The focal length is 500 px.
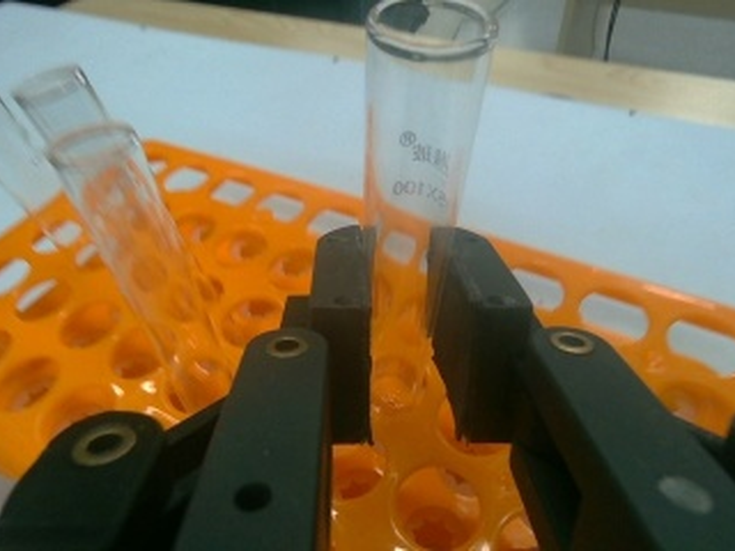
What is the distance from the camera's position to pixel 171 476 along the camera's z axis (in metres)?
0.06

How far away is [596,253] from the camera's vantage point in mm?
217

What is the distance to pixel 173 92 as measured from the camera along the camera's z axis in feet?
1.14

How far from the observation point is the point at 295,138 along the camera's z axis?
295 mm

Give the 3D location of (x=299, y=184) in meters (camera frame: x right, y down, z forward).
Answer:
(-0.025, -0.034, 0.185)

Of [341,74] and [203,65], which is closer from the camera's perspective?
[341,74]

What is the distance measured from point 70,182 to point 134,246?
17 mm

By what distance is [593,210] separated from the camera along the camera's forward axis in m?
0.24

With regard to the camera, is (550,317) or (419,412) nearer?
(419,412)

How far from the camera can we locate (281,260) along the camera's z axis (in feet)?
0.53

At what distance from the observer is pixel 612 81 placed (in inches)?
13.87

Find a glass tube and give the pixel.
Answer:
[416,173]

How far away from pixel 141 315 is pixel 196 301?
0.01 metres

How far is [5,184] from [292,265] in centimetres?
8.5

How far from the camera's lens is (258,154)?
28.6 cm

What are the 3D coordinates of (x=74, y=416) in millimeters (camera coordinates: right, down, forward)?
(-77, 37, 129)

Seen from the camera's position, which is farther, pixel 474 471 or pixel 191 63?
pixel 191 63

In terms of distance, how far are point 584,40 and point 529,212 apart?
4.426 feet
